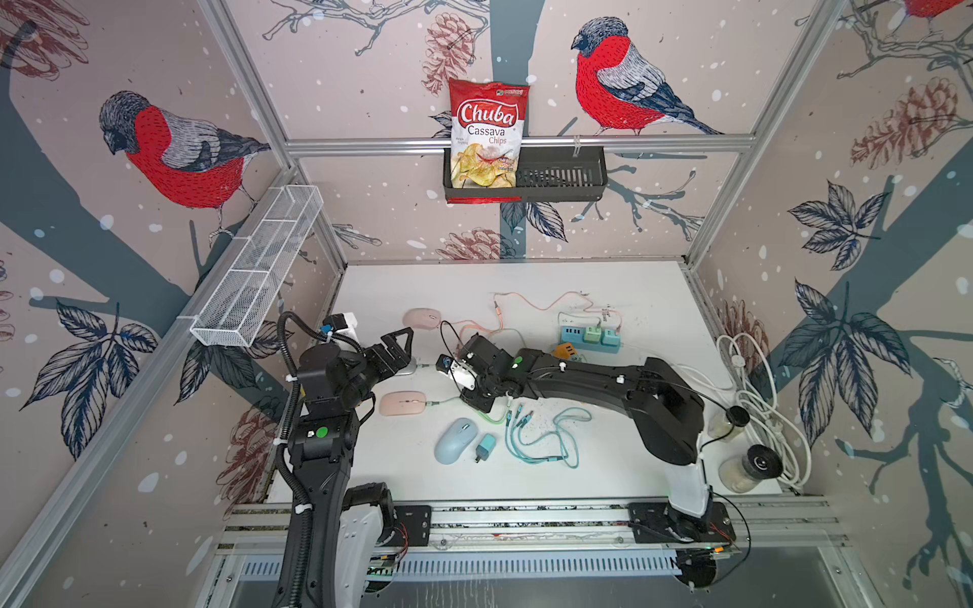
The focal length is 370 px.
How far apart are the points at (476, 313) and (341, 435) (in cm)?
60.8
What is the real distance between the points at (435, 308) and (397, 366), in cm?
45.7
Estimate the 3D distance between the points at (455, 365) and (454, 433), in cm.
18.6
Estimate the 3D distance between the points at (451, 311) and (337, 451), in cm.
62.9
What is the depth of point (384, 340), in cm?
65.2
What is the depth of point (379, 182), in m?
1.06
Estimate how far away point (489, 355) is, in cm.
68.1
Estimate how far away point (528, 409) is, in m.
0.91
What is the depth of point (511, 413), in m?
0.90
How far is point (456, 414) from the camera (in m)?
0.91
